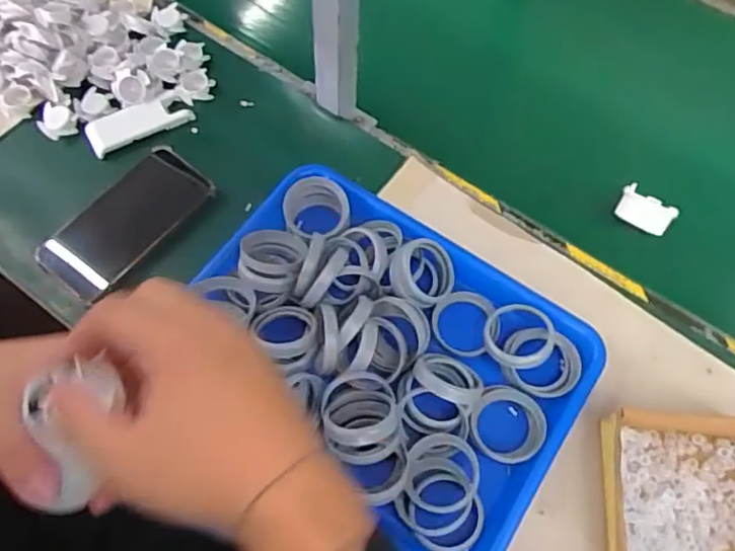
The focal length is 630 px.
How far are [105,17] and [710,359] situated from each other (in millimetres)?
719

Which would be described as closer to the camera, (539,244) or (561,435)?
(561,435)

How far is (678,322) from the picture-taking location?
0.577 m

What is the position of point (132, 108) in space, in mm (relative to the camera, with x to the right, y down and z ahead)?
(-251, -178, 670)

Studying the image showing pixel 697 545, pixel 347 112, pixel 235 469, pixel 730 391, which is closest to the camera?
pixel 235 469

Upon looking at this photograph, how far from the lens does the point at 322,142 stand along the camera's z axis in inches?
26.26

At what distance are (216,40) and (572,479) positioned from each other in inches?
23.62

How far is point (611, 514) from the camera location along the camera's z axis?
1.541 ft

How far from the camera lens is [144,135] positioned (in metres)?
0.662

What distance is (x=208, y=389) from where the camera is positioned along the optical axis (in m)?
0.299

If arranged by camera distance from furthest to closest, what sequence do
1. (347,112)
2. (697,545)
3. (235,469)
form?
(347,112) → (697,545) → (235,469)

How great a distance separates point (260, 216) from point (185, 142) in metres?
0.149

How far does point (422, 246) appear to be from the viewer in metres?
0.565

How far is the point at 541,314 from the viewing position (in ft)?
1.819

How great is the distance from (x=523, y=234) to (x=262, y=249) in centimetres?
25.4

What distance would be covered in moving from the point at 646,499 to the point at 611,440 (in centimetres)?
6.1

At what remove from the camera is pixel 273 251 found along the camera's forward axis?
586 mm

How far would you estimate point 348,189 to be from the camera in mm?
605

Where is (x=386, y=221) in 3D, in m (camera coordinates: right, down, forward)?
(0.018, -0.051, 0.594)

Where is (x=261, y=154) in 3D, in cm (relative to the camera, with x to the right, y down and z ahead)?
(-11.3, -12.8, 66.6)

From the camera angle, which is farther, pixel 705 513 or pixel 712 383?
pixel 712 383

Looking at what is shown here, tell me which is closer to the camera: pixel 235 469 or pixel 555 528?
pixel 235 469

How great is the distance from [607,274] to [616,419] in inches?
6.37
